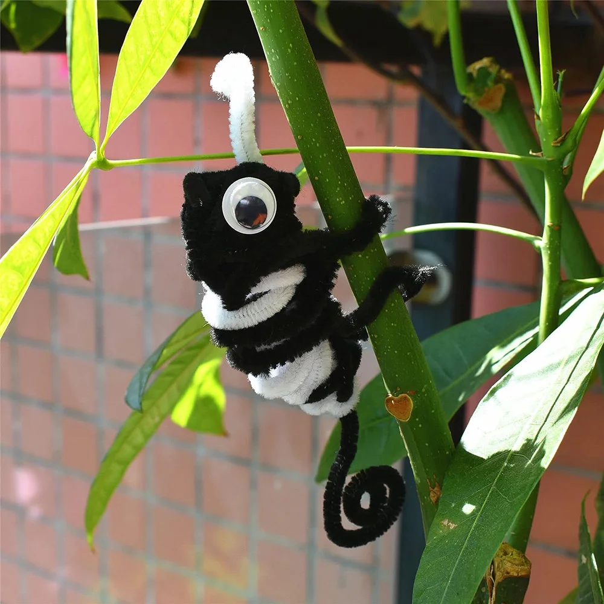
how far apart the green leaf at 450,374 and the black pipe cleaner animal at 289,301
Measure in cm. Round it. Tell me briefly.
approx 11 cm
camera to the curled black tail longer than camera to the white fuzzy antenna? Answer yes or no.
yes
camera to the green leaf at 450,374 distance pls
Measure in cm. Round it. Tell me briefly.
Roughly 39 cm from the viewpoint.
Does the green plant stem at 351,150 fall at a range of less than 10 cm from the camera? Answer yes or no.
no
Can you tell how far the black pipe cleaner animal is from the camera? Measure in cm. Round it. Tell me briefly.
I'd estimate 31 cm.
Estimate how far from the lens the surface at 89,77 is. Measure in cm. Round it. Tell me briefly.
The surface at 89,77 sits about 27 cm away.
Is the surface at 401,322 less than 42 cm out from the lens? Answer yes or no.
yes
